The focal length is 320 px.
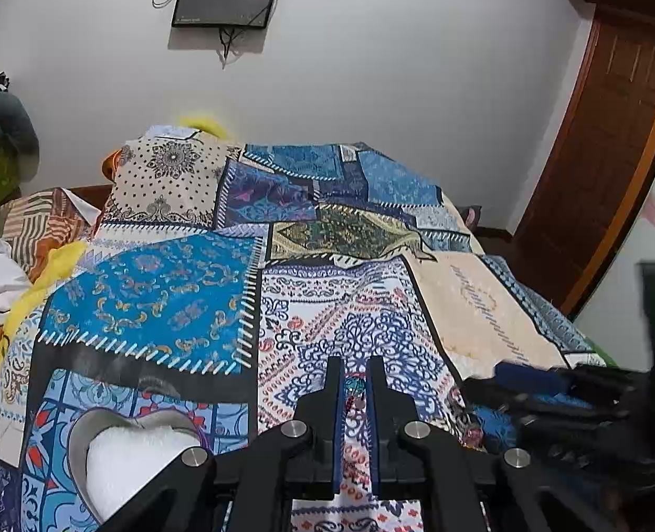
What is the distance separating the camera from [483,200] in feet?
6.344

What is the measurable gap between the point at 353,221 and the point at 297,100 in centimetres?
104.9

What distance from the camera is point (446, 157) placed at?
1678 millimetres

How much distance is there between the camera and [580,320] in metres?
1.030

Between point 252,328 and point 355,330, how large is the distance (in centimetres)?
9.5

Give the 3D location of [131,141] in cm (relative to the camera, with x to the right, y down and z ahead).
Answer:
(-40.0, -25.5, 53.0)

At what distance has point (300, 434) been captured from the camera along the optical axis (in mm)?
74

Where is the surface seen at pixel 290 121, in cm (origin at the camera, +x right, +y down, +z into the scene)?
(-17.9, -66.1, 137.6)

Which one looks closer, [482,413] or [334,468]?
[334,468]

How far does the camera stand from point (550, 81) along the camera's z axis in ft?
4.769

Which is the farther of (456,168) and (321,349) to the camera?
(456,168)

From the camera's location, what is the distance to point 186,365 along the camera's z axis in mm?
243

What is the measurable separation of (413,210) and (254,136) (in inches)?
37.67

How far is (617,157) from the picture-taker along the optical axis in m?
1.174

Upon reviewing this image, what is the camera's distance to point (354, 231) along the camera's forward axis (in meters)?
0.516

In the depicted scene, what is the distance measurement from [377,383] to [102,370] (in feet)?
0.765

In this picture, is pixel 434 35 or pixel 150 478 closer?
pixel 150 478

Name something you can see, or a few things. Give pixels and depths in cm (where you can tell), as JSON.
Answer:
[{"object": "heart-shaped tin", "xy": [135, 450], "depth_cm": 15.3}, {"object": "patchwork bedspread", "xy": [146, 283], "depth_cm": 29.6}, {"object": "beaded bracelet", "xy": [355, 390]}]
